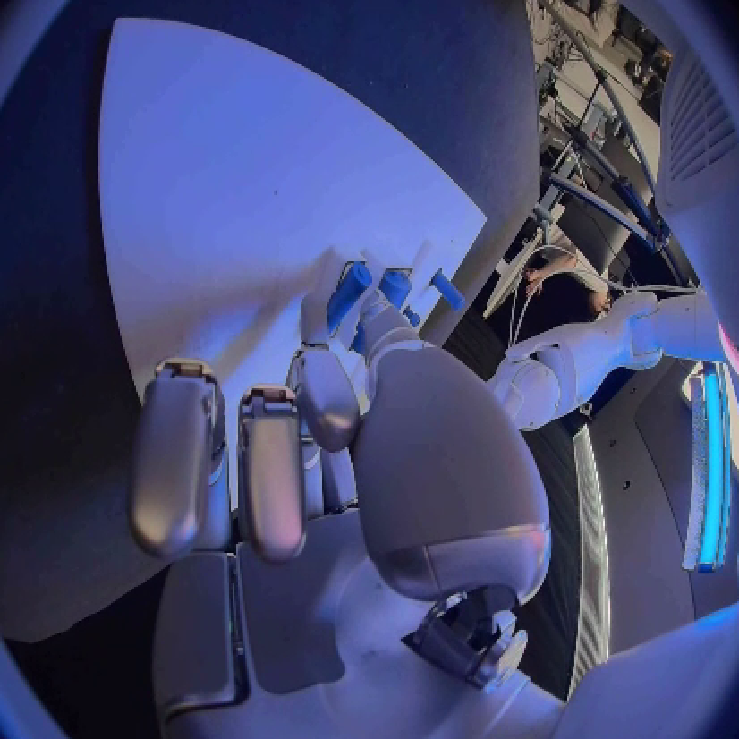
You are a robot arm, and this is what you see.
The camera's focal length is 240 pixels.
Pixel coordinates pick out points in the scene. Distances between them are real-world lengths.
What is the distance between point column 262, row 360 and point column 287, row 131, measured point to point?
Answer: ~0.113 m
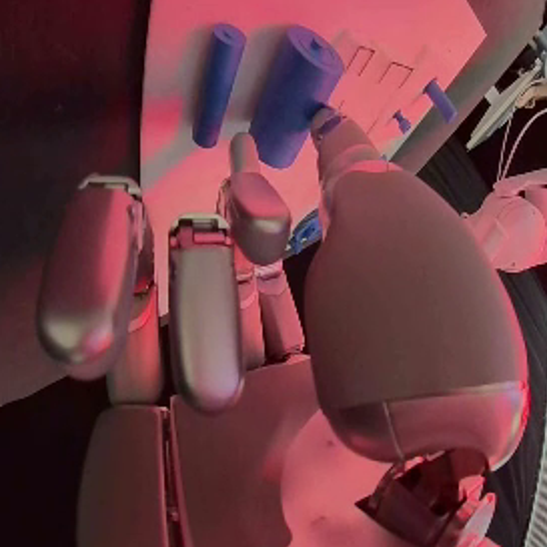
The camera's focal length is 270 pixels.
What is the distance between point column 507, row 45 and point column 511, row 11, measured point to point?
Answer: ~0.137 m
